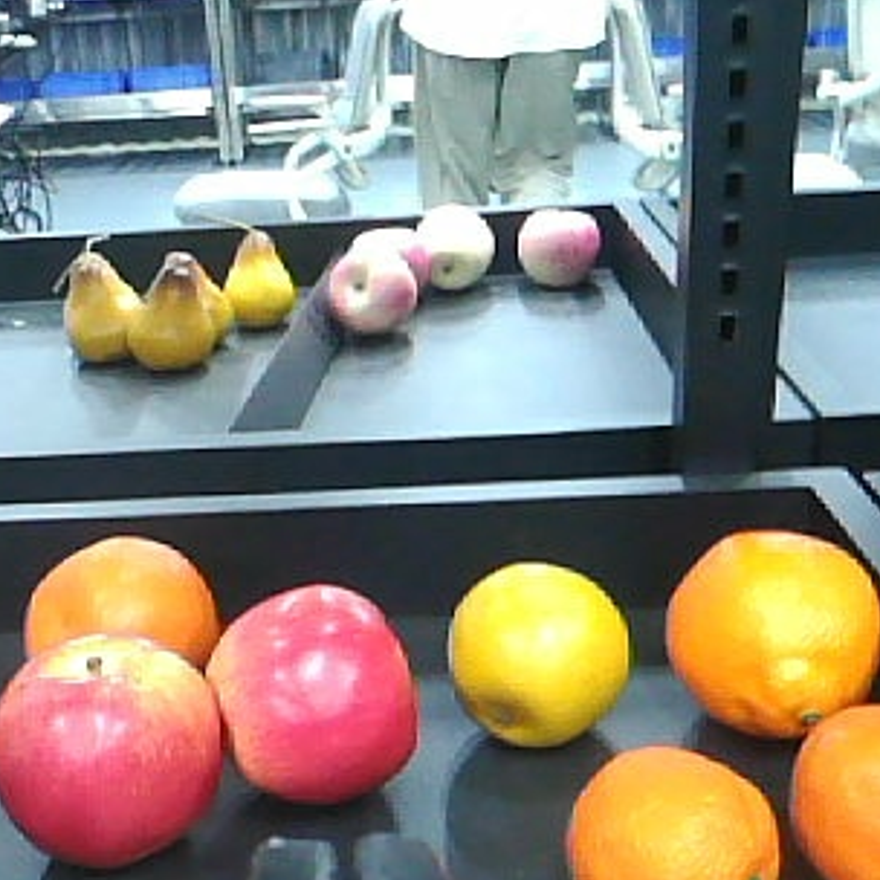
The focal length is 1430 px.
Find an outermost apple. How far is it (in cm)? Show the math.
Pixel: (102, 742)
Edges: (0, 801), (212, 695)
Apparent span = sqrt((212 - 0)^2 + (801 - 695)^2) = 237 px
Physical span ≈ 9.6 cm
Depth = focal length * physical span / apparent span = 1430 * 9.6 / 237 = 57.9 cm
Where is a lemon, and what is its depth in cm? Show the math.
Pixel: (534, 635)
Edges: (539, 563), (539, 745)
Apparent span = 745 - 563 = 182 px
Physical span ≈ 8.4 cm
Depth = focal length * physical span / apparent span = 1430 * 8.4 / 182 = 66.0 cm
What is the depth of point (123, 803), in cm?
57.0
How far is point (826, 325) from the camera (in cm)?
127.7
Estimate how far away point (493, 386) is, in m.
1.201
